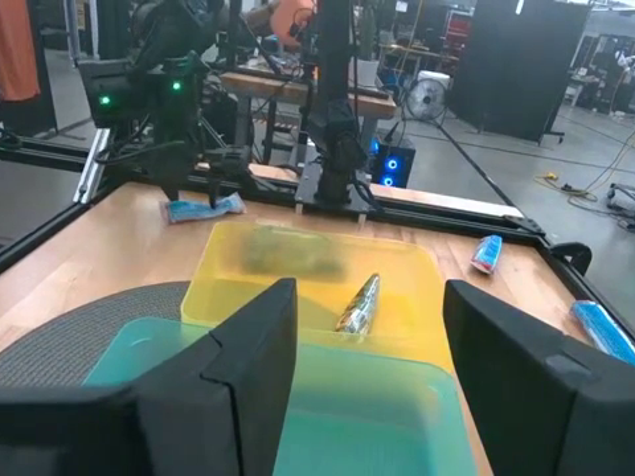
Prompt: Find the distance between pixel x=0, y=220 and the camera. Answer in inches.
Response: Pixel x=0, y=220 sits about 86.0 in away.

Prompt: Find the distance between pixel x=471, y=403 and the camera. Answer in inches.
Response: Pixel x=471, y=403 sits about 3.5 in away.

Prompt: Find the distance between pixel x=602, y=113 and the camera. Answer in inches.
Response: Pixel x=602, y=113 sits about 201.9 in away.

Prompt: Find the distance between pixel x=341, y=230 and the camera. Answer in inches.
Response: Pixel x=341, y=230 sits about 26.9 in away.

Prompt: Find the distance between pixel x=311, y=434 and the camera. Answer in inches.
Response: Pixel x=311, y=434 sits about 13.4 in away.

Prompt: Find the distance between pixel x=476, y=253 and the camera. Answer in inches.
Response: Pixel x=476, y=253 sits about 25.2 in away.

